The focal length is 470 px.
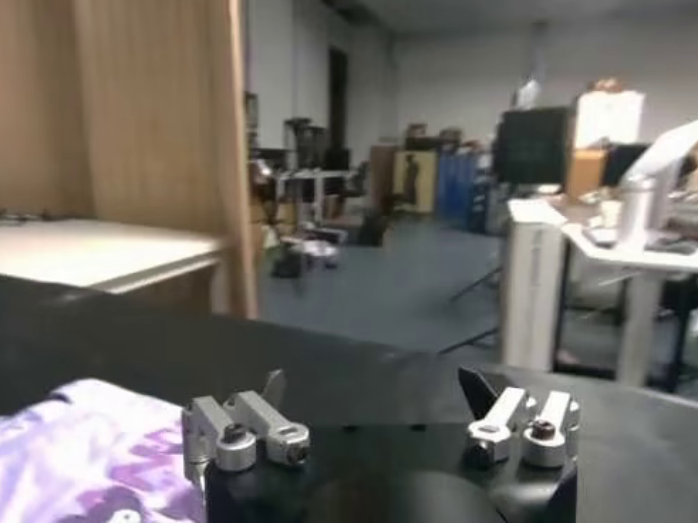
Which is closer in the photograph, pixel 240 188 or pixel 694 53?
pixel 240 188

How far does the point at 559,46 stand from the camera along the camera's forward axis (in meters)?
6.737

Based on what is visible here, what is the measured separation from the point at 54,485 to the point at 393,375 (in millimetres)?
336

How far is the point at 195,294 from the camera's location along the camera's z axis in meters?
1.423

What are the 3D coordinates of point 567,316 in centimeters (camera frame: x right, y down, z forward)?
(150.0, 37.6, 318.3)

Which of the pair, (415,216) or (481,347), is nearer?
(481,347)

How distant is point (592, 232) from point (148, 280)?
4.134 ft

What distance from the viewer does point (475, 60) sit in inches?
276.79

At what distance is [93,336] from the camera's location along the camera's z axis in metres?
0.619

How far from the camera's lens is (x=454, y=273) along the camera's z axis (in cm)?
427.4

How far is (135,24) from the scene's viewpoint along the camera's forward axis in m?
1.608

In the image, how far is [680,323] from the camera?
6.547 ft

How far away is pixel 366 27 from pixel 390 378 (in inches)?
306.76

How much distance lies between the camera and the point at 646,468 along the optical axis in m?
0.380

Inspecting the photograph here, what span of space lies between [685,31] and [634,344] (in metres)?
7.071

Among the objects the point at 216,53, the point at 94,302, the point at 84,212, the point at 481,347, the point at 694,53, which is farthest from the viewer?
the point at 694,53

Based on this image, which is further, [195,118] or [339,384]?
[195,118]

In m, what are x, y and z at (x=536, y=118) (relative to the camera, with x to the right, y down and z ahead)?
(0.821, -0.624, 2.047)

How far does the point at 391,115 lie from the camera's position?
293.25 inches

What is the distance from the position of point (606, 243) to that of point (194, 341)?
1.164 meters

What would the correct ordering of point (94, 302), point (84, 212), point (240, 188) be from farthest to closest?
point (84, 212), point (240, 188), point (94, 302)

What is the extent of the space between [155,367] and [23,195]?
5.850ft

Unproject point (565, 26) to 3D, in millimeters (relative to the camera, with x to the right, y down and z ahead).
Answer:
(3088, -3356, 6678)
